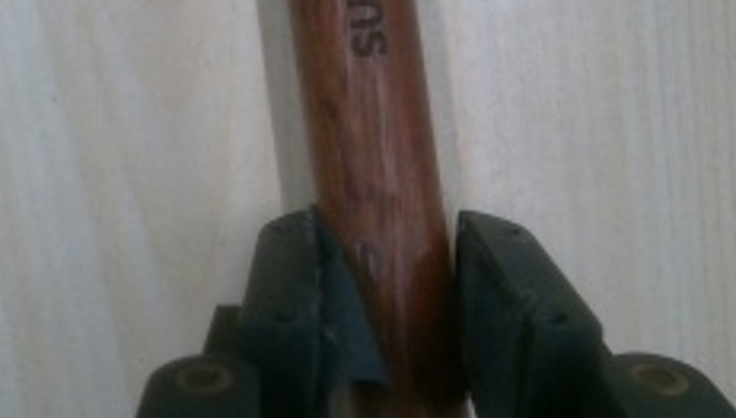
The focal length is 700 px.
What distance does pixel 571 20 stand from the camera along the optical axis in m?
0.117

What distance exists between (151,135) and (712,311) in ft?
0.328

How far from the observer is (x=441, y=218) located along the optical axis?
0.092 meters

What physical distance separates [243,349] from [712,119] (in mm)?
93

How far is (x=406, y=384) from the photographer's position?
86 mm

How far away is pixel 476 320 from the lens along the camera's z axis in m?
0.085

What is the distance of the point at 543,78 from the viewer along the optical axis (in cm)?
11.7

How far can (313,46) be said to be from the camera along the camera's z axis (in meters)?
0.087

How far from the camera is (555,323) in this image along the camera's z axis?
2.77 inches

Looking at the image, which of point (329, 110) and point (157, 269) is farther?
point (157, 269)

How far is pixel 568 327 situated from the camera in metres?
0.070

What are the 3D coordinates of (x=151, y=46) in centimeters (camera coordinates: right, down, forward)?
(-3.4, -2.6, 10.7)

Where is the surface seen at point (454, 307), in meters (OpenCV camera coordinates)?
(0.011, 0.013, 0.091)

